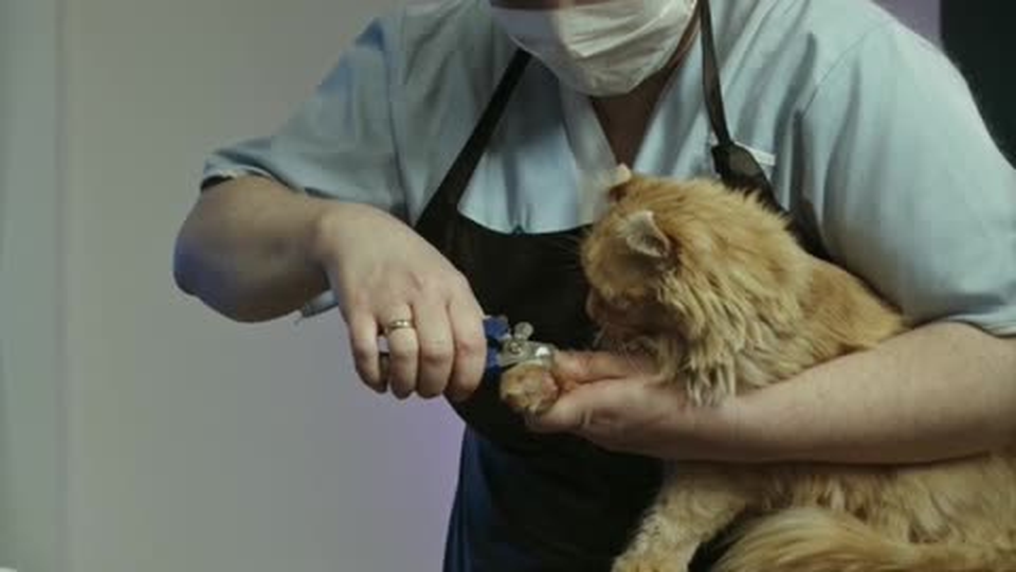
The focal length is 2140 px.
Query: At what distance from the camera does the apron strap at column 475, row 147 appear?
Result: 1.53 m
